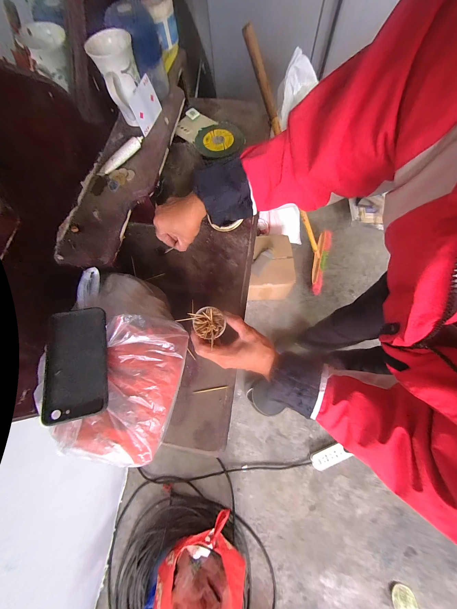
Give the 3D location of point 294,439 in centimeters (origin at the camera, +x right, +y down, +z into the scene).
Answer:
(30.5, 62.9, 97.1)

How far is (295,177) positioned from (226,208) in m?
0.110

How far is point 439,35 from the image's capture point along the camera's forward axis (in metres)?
0.127

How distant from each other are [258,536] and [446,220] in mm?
1239

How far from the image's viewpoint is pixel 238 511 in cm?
88.3

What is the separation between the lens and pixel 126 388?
27.9 cm

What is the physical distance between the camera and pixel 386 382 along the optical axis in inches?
11.92

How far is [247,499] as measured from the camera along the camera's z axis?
902 millimetres

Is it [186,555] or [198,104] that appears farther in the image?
[186,555]

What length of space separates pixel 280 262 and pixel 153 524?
49.82 inches

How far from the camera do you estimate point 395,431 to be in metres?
0.242

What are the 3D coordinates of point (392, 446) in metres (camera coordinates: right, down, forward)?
(0.189, 0.163, 0.241)

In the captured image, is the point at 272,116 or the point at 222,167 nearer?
the point at 222,167

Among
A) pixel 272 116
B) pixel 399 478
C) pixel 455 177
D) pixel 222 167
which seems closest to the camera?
pixel 455 177

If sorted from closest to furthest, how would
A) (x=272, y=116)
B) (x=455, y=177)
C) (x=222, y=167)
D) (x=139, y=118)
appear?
(x=455, y=177), (x=222, y=167), (x=139, y=118), (x=272, y=116)

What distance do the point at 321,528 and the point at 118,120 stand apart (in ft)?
4.886

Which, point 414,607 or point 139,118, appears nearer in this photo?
point 139,118

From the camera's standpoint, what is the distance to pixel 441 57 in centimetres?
12.6

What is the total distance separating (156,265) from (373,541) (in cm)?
130.3

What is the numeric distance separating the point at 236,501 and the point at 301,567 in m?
0.326

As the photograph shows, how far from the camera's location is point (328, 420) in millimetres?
292

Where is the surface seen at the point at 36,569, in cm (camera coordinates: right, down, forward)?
(-51.4, 70.8, 55.9)

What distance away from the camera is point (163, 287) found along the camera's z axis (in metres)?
0.434
